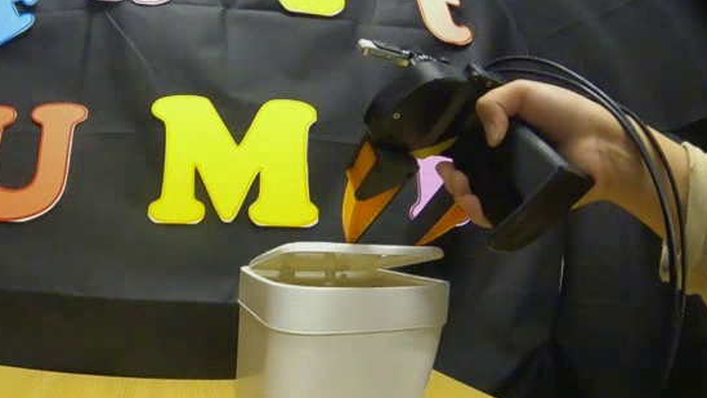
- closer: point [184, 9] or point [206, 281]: point [206, 281]
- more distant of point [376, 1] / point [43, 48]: point [376, 1]
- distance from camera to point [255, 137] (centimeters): 80.8
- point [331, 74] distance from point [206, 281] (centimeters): 59.3
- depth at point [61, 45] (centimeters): 66.7
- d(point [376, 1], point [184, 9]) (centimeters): 51.1
